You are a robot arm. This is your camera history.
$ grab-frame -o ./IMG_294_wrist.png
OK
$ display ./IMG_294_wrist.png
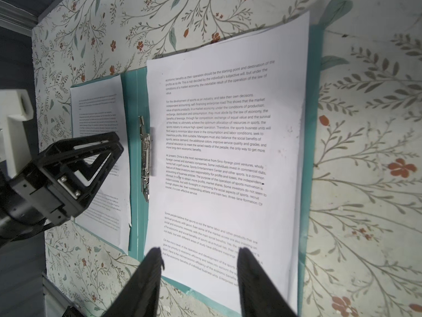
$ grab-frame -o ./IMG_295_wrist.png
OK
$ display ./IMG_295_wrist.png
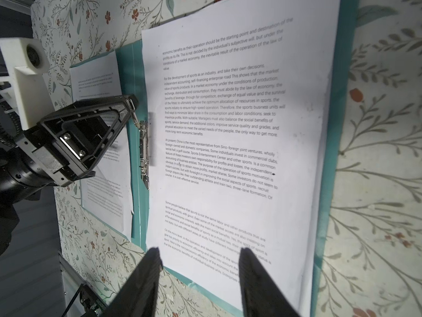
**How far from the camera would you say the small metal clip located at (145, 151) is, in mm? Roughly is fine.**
About 259 millimeters from the camera.

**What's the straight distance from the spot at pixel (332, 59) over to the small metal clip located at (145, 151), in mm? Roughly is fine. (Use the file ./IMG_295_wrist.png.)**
Close to 227 millimeters.

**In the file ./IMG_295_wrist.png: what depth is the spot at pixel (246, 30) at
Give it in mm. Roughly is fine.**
167 millimeters from the camera.

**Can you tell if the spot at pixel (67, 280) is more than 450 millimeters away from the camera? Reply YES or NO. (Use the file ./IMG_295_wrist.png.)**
YES

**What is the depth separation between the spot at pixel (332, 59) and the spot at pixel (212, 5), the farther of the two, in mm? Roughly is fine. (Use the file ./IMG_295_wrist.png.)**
Around 44 millimeters, I think.

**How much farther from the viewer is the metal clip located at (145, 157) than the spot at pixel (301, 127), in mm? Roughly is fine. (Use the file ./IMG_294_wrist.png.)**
About 100 millimeters further away.

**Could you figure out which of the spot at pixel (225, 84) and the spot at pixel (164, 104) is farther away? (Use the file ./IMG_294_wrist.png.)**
That would be the spot at pixel (164, 104).

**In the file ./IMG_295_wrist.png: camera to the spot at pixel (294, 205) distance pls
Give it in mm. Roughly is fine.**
168 millimeters from the camera.

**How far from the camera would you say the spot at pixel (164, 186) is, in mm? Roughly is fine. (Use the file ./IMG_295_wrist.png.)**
It's 256 millimeters away.

